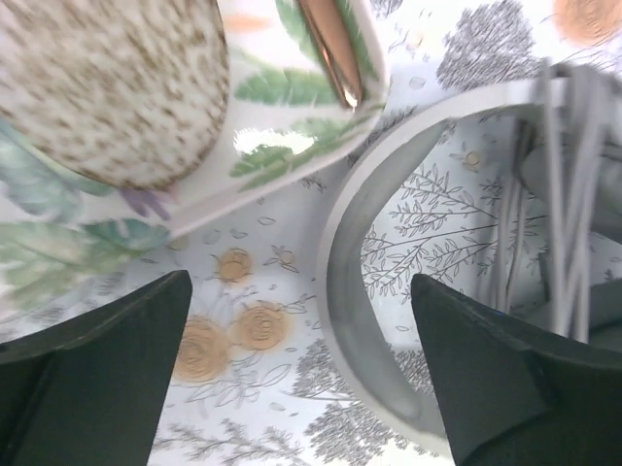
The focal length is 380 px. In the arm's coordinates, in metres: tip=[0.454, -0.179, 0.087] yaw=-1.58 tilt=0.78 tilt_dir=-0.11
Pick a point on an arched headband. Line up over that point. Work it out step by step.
Arched headband: at (340, 272)
Going straight down, the gripper lands at: (290, 256)
Offset right in the image ≈ 0.022 m
Offset up in the image ≈ -0.002 m
Image right, in the arm's axes = (cos(yaw), sin(yaw)) = (cos(-1.58), sin(-1.58)) = (-0.009, -1.000)
Image up, in the arm's axes = (-sin(yaw), cos(yaw)) = (1.000, -0.009)
Move = offset right · image right + offset up · image up = 0.022 · (-0.009, -1.000) + (-0.002) · (1.000, -0.009) = (-0.002, -0.022) m
Target = tip + move = (0.454, -0.179) + (-0.002, -0.022) = (0.452, -0.201) m
Length of the move = √((-0.002)² + (-0.022)²) = 0.022 m
Lined up to begin with (within 0.02 m)? 0.022 ≥ 0.02, so no
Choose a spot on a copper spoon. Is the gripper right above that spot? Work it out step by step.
Copper spoon: at (330, 49)
Going straight down, the gripper lands at: (290, 256)
Offset right in the image ≈ 0.020 m
Offset up in the image ≈ 0.108 m
Image right, in the arm's axes = (cos(yaw), sin(yaw)) = (cos(-1.58), sin(-1.58)) = (-0.009, -1.000)
Image up, in the arm's axes = (-sin(yaw), cos(yaw)) = (1.000, -0.009)
Move = offset right · image right + offset up · image up = 0.020 · (-0.009, -1.000) + 0.108 · (1.000, -0.009) = (0.108, -0.021) m
Target = tip + move = (0.454, -0.179) + (0.108, -0.021) = (0.562, -0.200) m
Length of the move = √(0.108² + (-0.021)²) = 0.110 m
Lined up (within 0.02 m)? 0.110 ≥ 0.02, so no
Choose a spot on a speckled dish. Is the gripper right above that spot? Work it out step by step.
Speckled dish: at (107, 87)
Going straight down, the gripper lands at: (290, 256)
Offset right in the image ≈ -0.089 m
Offset up in the image ≈ 0.085 m
Image right, in the arm's axes = (cos(yaw), sin(yaw)) = (cos(-1.58), sin(-1.58)) = (-0.009, -1.000)
Image up, in the arm's axes = (-sin(yaw), cos(yaw)) = (1.000, -0.009)
Move = offset right · image right + offset up · image up = -0.089 · (-0.009, -1.000) + 0.085 · (1.000, -0.009) = (0.086, 0.088) m
Target = tip + move = (0.454, -0.179) + (0.086, 0.088) = (0.540, -0.091) m
Length of the move = √(0.086² + 0.088²) = 0.123 m
Lined up (within 0.02 m)? 0.123 ≥ 0.02, so no
